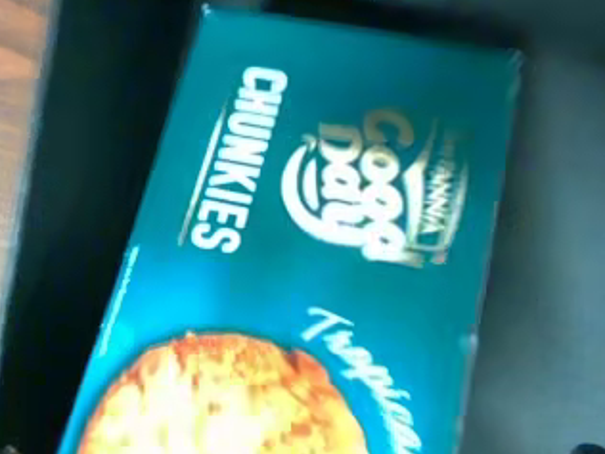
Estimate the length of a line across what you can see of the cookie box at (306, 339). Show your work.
Physical size ≈ 7.9 cm
Endpoints: (107, 307), (472, 367)
Size in the image = √((472 - 107)² + (367 - 307)²) = 370 px
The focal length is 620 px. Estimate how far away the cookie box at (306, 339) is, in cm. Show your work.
Depth = focal length · physical size / size in the image = 620 · 7.9 / 370 = 13.2 cm
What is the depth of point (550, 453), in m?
0.204
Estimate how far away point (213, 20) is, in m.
0.153
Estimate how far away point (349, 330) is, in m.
0.131
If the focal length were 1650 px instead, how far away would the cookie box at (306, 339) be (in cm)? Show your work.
Depth = focal length · physical size / size in the image = 1650 · 7.9 / 370 = 35.2 cm
